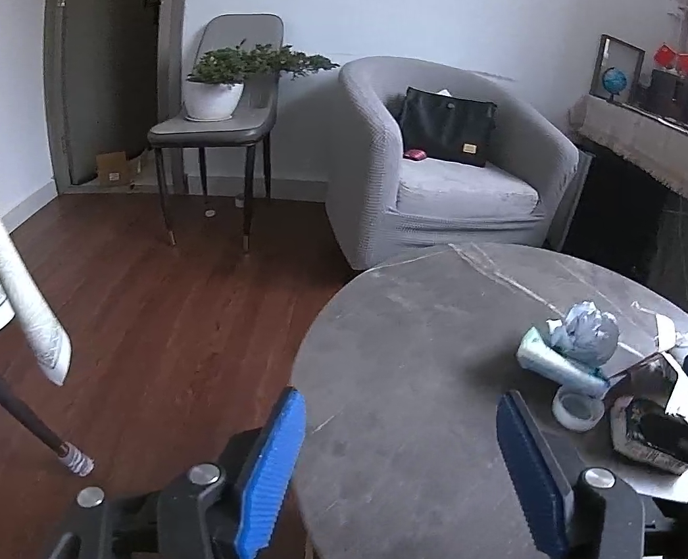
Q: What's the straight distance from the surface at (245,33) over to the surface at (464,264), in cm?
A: About 141.4 centimeters apart.
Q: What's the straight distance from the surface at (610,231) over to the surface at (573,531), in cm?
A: About 176.8 centimeters apart.
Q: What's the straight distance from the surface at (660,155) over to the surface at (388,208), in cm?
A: About 88.9 centimeters apart.
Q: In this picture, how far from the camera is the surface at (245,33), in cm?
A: Close to 133.4 centimeters.
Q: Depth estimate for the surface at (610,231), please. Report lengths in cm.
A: About 143.9 centimeters from the camera.
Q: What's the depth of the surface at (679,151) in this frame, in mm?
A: About 845 millimeters.
